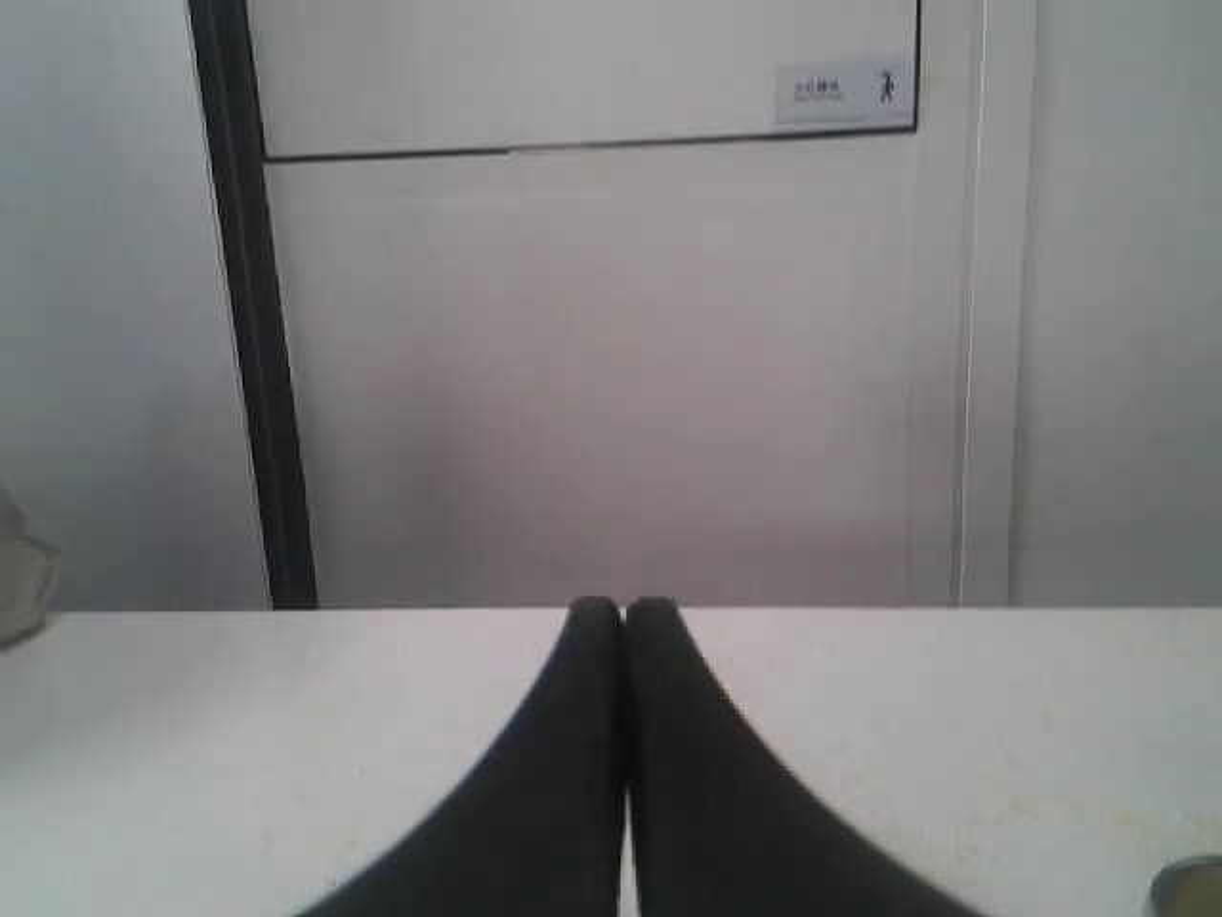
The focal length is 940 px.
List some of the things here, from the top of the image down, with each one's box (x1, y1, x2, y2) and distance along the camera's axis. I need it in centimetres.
gray object: [0, 0, 269, 611]; 105.5 cm
white sign: [775, 59, 916, 130]; 100.9 cm

